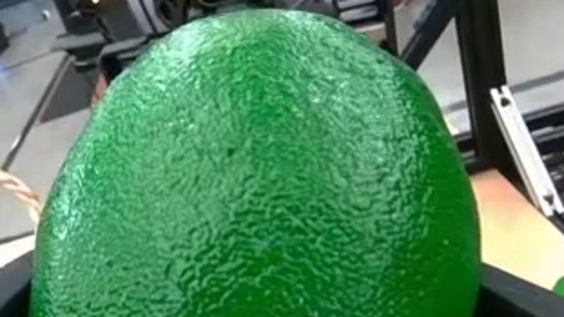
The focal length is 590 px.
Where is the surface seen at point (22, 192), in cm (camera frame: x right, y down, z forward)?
(-18.7, 2.5, 40.0)

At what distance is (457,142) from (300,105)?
29.53 inches

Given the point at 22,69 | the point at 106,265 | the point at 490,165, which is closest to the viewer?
the point at 106,265

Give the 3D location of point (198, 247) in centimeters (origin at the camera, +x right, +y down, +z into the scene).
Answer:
(-1.0, 1.1, 7.2)

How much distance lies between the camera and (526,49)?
10.161 feet

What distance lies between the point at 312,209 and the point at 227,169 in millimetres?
12

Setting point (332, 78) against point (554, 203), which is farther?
point (554, 203)

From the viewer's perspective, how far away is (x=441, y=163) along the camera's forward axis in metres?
0.085

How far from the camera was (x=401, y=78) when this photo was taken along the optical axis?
0.090m

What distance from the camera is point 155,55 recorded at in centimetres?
8.6

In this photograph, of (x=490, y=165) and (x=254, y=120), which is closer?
(x=254, y=120)

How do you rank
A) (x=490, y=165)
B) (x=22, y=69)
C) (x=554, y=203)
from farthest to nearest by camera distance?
(x=22, y=69) → (x=490, y=165) → (x=554, y=203)

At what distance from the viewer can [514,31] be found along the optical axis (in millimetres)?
3322

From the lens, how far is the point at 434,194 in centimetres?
8.2

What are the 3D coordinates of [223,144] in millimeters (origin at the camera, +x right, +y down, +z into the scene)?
(-8, -2, 75)

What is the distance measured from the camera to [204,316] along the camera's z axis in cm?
7.0

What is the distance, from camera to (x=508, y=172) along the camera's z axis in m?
0.744

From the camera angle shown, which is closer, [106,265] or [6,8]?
[106,265]

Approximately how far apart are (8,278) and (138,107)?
0.034 metres

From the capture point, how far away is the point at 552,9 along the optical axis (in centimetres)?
341.9
